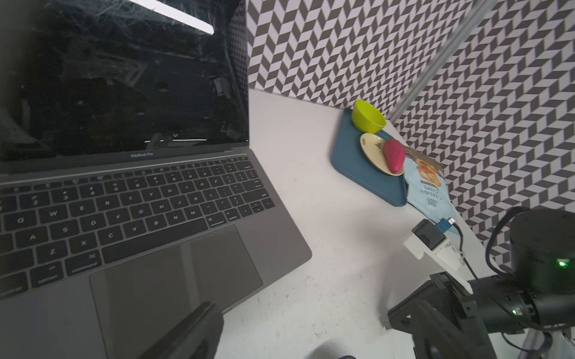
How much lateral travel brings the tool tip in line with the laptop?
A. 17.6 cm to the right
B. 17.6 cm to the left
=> B
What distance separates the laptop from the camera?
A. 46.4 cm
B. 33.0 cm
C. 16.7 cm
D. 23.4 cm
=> D
